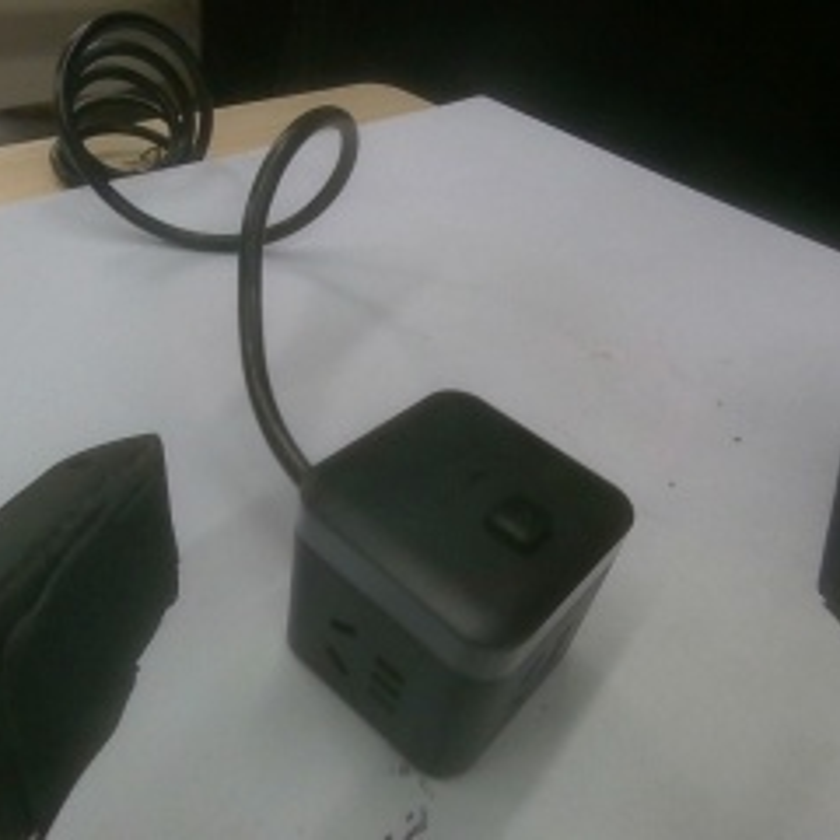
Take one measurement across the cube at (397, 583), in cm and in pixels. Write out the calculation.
Physical size ≈ 7.8 cm
Edges: (329, 686), (507, 418)
Size in the image = √((507 - 329)² + (686 - 418)²) = 322 px
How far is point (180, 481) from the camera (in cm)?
23.1
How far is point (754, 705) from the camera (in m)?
0.21
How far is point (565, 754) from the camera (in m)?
0.19
